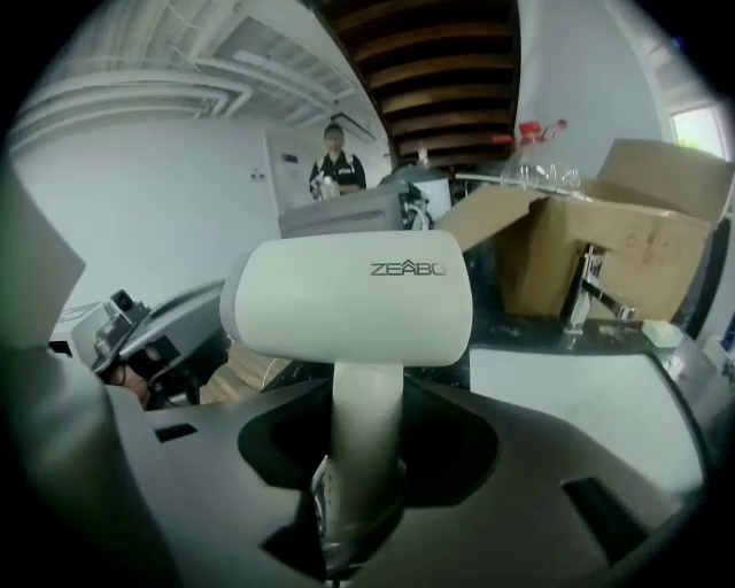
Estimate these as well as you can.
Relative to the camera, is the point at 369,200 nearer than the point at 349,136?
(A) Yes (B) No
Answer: (A)
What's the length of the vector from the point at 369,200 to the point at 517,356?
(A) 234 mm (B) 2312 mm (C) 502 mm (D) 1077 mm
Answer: (C)
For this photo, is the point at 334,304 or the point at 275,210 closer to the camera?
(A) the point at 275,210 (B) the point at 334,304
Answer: (B)
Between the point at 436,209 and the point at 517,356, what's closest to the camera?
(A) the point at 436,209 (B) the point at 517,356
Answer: (B)
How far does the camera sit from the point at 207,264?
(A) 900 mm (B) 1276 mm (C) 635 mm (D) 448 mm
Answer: (B)
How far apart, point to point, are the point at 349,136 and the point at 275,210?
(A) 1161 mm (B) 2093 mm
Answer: (B)
